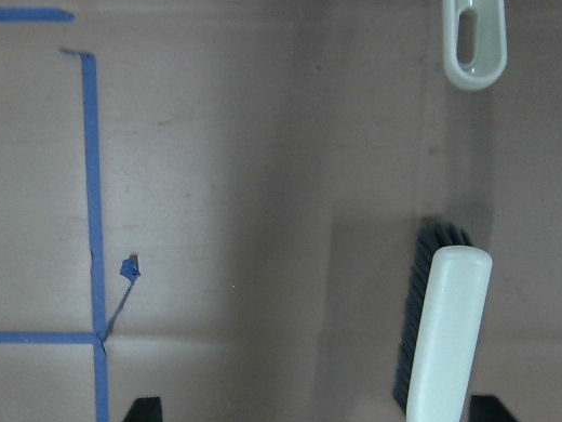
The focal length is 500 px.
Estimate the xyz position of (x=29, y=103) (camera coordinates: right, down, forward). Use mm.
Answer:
(-179, -76, 359)

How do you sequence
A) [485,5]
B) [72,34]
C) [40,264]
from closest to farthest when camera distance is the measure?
[485,5], [72,34], [40,264]

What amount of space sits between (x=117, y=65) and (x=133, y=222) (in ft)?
0.37

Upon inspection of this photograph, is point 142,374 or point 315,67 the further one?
point 142,374

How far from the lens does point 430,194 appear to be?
371 millimetres

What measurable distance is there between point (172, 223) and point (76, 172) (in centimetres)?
7.8

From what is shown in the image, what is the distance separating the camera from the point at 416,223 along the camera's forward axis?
374 mm

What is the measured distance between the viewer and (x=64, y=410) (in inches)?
15.55

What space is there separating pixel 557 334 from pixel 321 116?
0.25 meters

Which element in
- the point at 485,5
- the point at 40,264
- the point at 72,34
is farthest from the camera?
the point at 40,264

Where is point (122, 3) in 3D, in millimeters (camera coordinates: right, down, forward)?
(-109, -142, 349)

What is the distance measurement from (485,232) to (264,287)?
172mm

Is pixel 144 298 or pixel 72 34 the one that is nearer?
pixel 72 34

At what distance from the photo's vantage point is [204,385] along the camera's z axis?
15.47 inches

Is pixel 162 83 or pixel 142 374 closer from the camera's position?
pixel 162 83

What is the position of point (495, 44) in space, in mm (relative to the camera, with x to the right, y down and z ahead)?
(114, -88, 269)

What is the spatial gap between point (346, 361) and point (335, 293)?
5.7 cm

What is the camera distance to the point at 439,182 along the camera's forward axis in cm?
37.0

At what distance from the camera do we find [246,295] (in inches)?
15.04

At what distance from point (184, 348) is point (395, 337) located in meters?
0.17

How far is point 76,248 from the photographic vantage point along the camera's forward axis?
1.231 feet

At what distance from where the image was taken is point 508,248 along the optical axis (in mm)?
378

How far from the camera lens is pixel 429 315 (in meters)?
0.33
